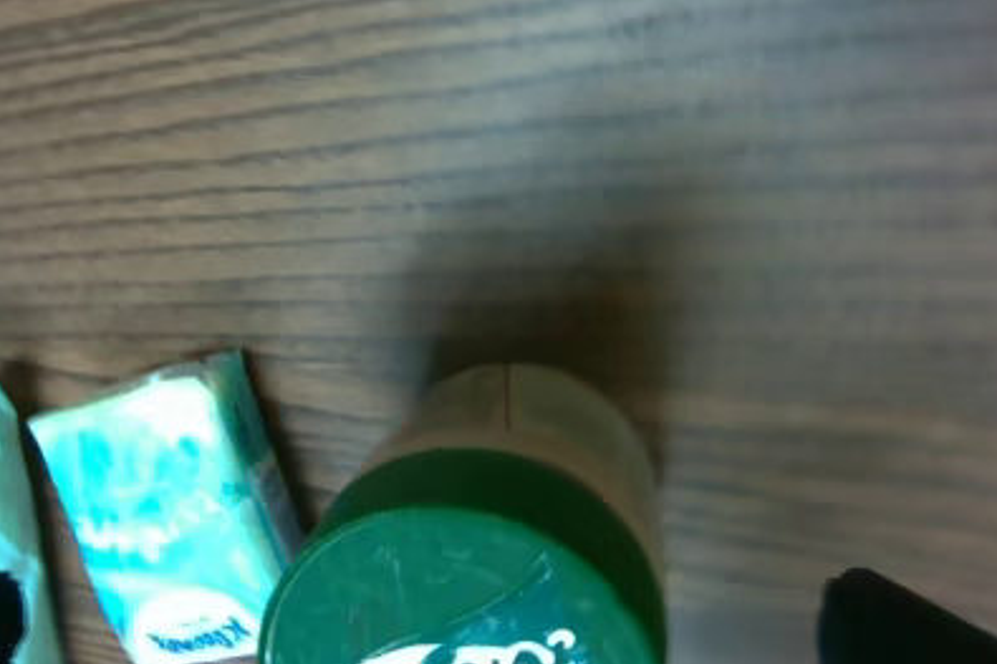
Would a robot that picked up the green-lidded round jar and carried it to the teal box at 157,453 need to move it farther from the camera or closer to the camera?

Farther

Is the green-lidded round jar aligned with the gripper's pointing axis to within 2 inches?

Yes

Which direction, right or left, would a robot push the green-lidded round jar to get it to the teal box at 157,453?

Left

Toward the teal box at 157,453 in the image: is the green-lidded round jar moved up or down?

Up

